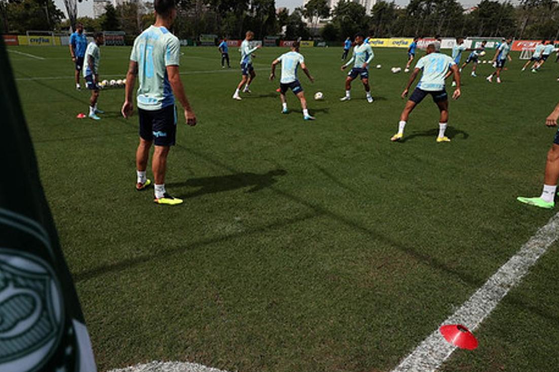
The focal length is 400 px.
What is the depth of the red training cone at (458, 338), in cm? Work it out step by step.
Opposite edges: (438, 329), (478, 342)
Physical size ≈ 30.2 cm
Size in the image = √((478 - 438)² + (342 - 329)²) = 42 px
Depth = focal length · physical size / size in the image = 400 · 30.2 / 42 = 287.6 cm
